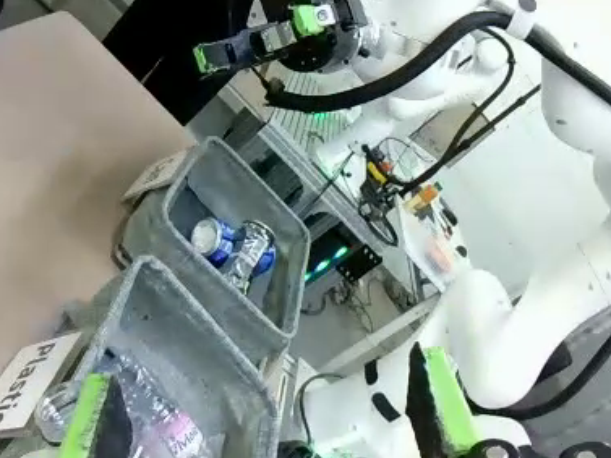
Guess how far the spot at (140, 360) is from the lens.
about 21.5 in
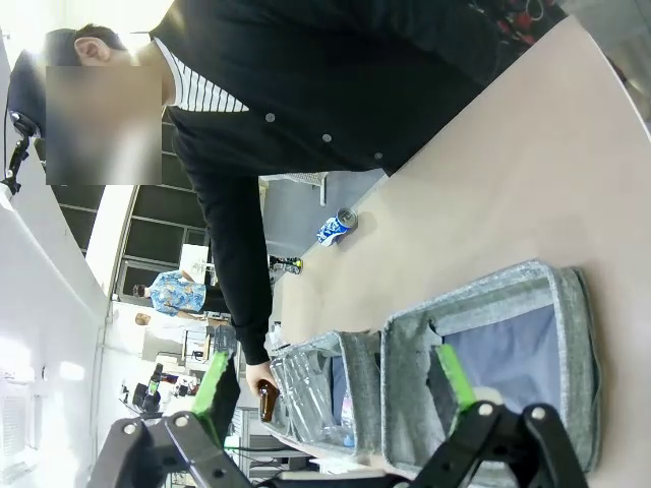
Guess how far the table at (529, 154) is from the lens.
about 16.2 in
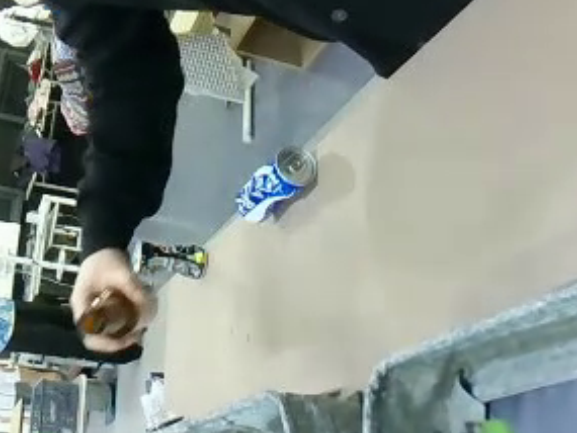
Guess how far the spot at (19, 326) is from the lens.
about 175.1 in
